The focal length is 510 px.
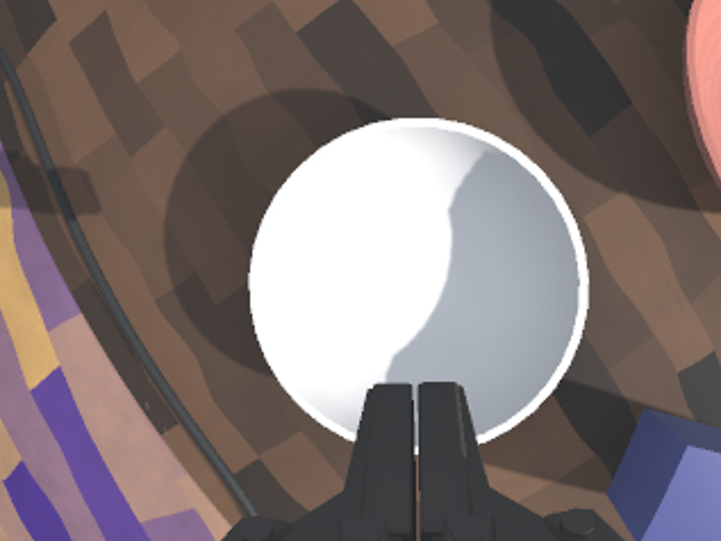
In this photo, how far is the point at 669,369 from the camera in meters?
0.175

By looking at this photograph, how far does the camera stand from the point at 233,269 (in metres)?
0.198

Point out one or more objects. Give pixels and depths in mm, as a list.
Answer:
- block (685, 485): 138 mm
- bowl (419, 273): 184 mm

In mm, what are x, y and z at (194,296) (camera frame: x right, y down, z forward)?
(-68, 10, 202)

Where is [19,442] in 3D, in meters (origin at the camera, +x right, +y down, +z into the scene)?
(-0.188, 0.090, 0.228)

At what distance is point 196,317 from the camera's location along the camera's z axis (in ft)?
0.664

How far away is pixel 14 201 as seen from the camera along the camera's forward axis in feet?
0.710

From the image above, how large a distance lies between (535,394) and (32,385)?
23.4 cm

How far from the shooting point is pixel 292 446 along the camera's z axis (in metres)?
0.200

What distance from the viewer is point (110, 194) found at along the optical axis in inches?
8.08

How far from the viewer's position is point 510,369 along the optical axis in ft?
0.560

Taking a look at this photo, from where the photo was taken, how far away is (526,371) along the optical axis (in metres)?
0.166

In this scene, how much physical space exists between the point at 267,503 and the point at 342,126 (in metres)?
0.158
